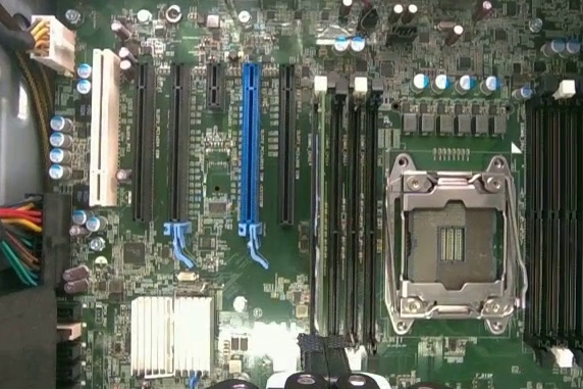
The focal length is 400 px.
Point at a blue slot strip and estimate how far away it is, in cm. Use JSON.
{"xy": [250, 229], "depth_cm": 22.0}
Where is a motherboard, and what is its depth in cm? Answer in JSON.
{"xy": [361, 163], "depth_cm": 23.4}
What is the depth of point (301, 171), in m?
0.23
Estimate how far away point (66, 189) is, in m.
0.23
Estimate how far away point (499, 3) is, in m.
0.24
